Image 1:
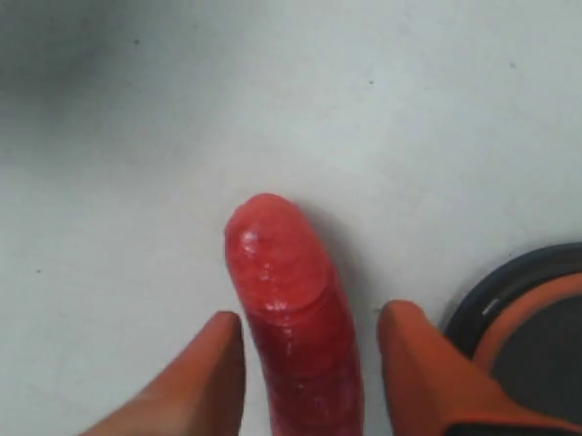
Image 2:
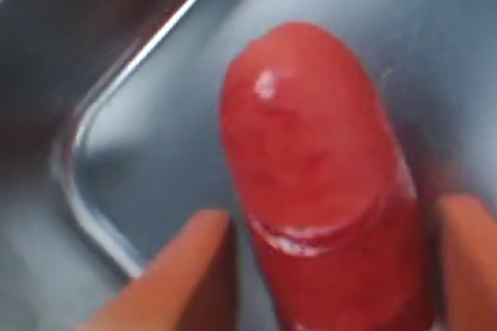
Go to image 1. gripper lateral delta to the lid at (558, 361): right: 8.3 centimeters
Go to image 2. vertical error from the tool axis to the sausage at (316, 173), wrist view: up: 2.5 centimeters
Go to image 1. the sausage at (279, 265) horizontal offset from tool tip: left: 1.0 centimeters
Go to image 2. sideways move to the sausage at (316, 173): left: 0.4 centimeters
